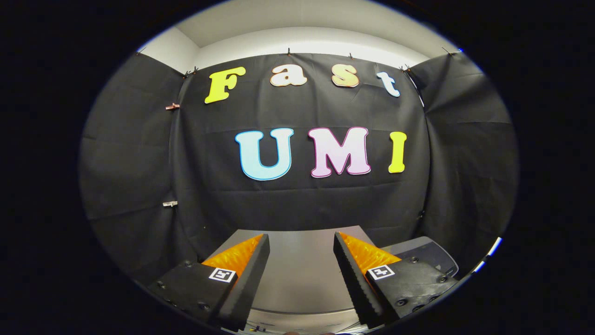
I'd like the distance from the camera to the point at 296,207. The depth is 835 millimeters.
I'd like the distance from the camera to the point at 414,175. The depth is 864 millimeters.
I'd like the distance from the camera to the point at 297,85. The depth is 780 millimeters.
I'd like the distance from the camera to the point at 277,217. The depth is 824 millimeters.
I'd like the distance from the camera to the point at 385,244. The depth is 903 millimeters.
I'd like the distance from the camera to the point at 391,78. The depth is 815 millimeters.
